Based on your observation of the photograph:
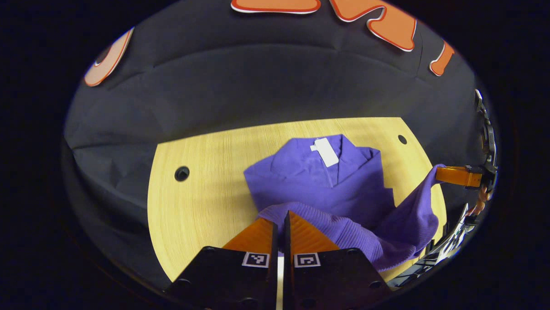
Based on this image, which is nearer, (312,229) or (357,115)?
(312,229)

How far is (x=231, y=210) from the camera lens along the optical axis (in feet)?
1.08

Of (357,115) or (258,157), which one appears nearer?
(258,157)

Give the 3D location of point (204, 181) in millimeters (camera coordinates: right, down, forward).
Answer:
(-202, 86, 373)

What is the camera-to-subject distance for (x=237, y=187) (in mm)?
367

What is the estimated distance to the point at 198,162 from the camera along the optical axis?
0.41 m

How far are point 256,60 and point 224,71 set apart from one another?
66 mm

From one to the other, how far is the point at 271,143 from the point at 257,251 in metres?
0.39

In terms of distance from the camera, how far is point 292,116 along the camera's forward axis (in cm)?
44.5

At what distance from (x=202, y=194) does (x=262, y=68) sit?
1.234 ft

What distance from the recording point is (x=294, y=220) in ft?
0.40

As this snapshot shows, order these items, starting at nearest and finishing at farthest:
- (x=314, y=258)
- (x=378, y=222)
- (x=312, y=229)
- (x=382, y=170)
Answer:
1. (x=314, y=258)
2. (x=312, y=229)
3. (x=378, y=222)
4. (x=382, y=170)

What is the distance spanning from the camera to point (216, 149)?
1.428ft

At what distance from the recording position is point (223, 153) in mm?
429

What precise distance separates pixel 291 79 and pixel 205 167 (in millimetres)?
355

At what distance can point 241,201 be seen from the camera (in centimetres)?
34.5

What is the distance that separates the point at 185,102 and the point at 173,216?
346 mm

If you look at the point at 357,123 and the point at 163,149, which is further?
the point at 357,123

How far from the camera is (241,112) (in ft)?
1.23

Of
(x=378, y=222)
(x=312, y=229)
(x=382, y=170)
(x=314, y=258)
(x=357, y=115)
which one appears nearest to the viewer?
(x=314, y=258)

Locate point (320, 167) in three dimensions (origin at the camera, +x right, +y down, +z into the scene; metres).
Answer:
(0.128, 0.041, 0.396)

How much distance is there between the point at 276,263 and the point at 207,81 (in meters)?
0.33

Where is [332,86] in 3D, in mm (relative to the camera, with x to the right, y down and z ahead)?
(146, -199, 315)
